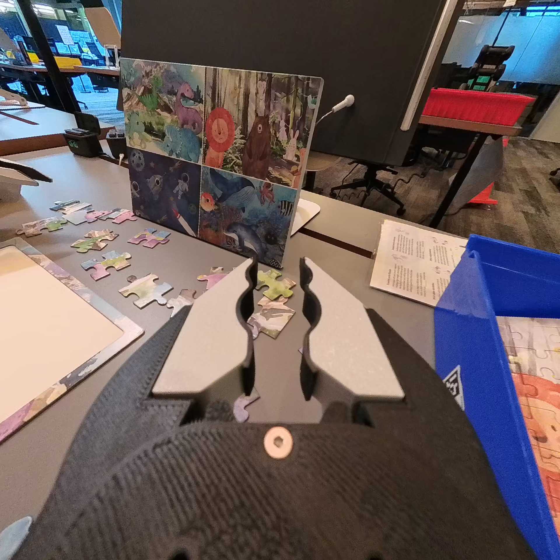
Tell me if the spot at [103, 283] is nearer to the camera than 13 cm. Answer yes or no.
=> no
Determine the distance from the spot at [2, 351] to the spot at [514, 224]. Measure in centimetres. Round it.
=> Best guess: 303 cm.
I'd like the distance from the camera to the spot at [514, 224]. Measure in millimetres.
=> About 2073 mm.
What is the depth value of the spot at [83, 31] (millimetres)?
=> Approximately 4543 mm.
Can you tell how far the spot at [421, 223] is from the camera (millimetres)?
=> The spot at [421, 223] sits about 1967 mm away.
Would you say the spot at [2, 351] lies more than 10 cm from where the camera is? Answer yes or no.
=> yes
